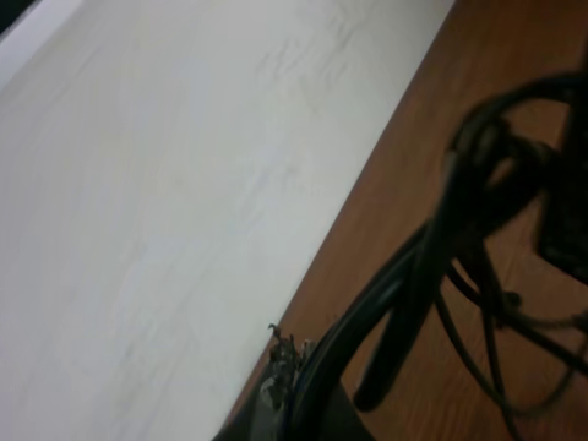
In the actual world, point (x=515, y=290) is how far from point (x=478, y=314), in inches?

Point (x=515, y=290) and point (x=478, y=314) are 1.4 inches apart.

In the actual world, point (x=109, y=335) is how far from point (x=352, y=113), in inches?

Point (x=109, y=335) and point (x=352, y=113) are 15.8 inches apart.

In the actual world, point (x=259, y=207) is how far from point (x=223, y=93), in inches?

Point (x=259, y=207) and point (x=223, y=93) are 5.2 inches apart.

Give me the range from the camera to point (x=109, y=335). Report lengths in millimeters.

The camera sees point (x=109, y=335) at a depth of 383 millimeters.

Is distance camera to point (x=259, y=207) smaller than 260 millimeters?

no

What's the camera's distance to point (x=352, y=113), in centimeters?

The camera is separated from point (x=352, y=113) by 55.1 centimeters.

